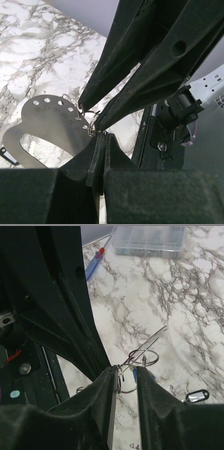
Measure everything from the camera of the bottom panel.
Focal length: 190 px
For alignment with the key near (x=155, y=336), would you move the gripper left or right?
Hmm, right.
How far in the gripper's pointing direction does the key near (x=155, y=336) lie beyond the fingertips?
23.2 centimetres in the pointing direction.
